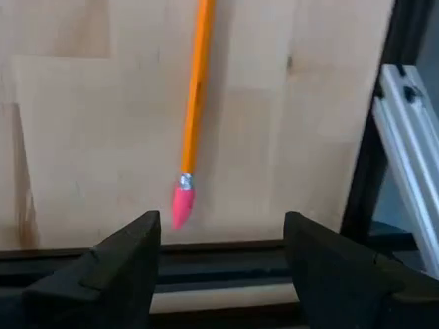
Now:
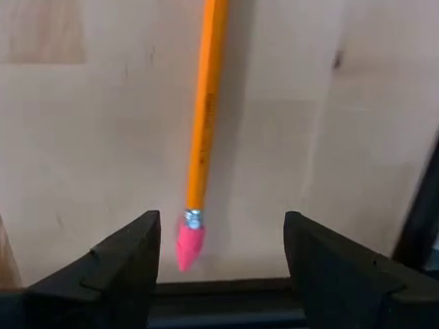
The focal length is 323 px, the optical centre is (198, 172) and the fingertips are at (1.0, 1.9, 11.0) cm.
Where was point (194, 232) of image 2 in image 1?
[186, 192]
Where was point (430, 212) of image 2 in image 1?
[365, 184]
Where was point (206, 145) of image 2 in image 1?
[196, 122]
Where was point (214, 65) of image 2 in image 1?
[203, 60]
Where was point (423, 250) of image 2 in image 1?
[364, 221]
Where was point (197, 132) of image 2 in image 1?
[190, 111]
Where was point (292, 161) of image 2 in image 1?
[260, 141]
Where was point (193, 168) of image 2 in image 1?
[186, 139]
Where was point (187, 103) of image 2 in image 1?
[182, 90]
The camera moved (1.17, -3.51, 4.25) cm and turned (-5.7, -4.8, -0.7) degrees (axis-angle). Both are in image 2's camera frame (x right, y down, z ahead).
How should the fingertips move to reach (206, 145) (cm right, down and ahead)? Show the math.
In image 1: (196, 122)
Lens distortion: small
Without the rotation = (196, 122) rotated by (5.7, 4.8, 0.7) degrees = (224, 88)
Disparity in y = 88 − 145 = -57 px
Pixels from centre = 88 − 172 = -84 px
Depth = (focal length × move down − pixels from centre × move ahead) ÷ disparity = (323 × (-3.51) − (-84) × 4.25) ÷ (-57) = (-1133.73 − (-357)) ÷ (-57) = -776.73 ÷ (-57) = 13.6 cm
Right of the camera = (x − centre x) × depth ÷ focal length = (206 − 198) × 13.6 ÷ 323 = 0.3 cm
Down from the camera = (y − centre y) × depth ÷ focal length = (145 − 172) × 13.6 ÷ 323 = -1.1 cm
From the fingertips = (right, down, depth) − fingertips = (0.3, -1.1, 13.6) − (1.0, 1.9, 11.0) = (-0.7, -3.0, 2.6) cm
Is that point where the fingertips would close? no
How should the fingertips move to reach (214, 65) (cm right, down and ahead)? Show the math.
In image 1: (203, 60)
Lens distortion: small
Without the rotation = (203, 60) rotated by (5.7, 4.8, 0.7) degrees = (233, 22)
Disparity in y = 22 − 65 = -43 px
Pixels from centre = 22 − 172 = -150 px
Depth = (focal length × move down − pixels from centre × move ahead) ÷ disparity = (323 × (-3.51) − (-150) × 4.25) ÷ (-43) = (-1133.73 − (-637.5)) ÷ (-43) = -496.23 ÷ (-43) = 11.5 cm
Right of the camera = (x − centre x) × depth ÷ focal length = (214 − 198) × 11.5 ÷ 323 = 0.6 cm
Down from the camera = (y − centre y) × depth ÷ focal length = (65 − 172) × 11.5 ÷ 323 = -3.8 cm
From the fingertips = (right, down, depth) − fingertips = (0.6, -3.8, 11.5) − (1.0, 1.9, 11.0) = (-0.4, -5.7, 0.5) cm
Is that point where the fingertips would close? no
